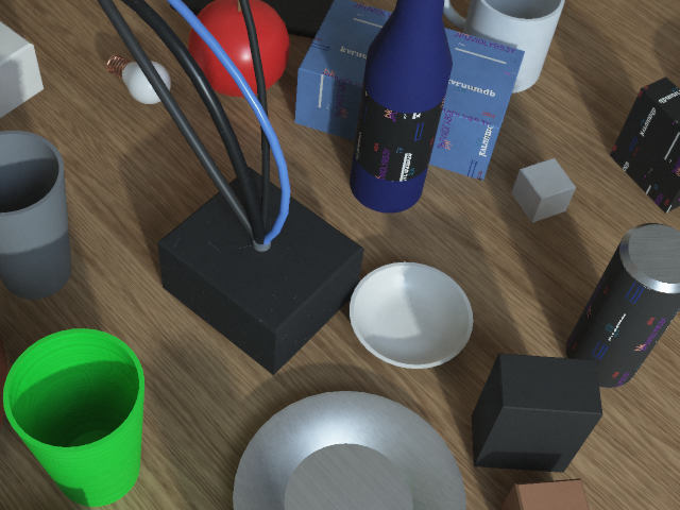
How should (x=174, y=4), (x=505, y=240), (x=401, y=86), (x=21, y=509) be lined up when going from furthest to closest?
(x=505, y=240), (x=401, y=86), (x=21, y=509), (x=174, y=4)

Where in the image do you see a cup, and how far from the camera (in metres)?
(80, 409), 0.629 metres

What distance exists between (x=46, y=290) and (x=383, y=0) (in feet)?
1.399

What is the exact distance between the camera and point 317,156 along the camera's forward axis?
2.654ft

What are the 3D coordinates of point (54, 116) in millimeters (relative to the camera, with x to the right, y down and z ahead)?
(-235, -114, 811)

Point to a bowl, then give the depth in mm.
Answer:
(411, 315), 724 mm

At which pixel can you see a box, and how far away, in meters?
(534, 412), 0.594 meters

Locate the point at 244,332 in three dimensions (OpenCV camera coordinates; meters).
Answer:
(-0.065, 0.053, 0.673)

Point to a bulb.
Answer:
(137, 79)

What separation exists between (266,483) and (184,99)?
35.3cm

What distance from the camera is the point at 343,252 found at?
68.2 cm

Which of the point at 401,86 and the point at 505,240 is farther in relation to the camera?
the point at 505,240

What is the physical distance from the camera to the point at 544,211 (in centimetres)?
78.1

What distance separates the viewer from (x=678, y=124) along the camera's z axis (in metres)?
0.750

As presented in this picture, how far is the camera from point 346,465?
0.652 m

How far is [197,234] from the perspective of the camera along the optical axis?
68.0 centimetres

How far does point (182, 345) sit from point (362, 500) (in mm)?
169

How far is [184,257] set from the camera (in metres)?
0.668

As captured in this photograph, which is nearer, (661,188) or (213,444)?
(213,444)

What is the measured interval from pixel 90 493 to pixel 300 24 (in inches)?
18.41

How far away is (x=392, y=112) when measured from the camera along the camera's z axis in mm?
689
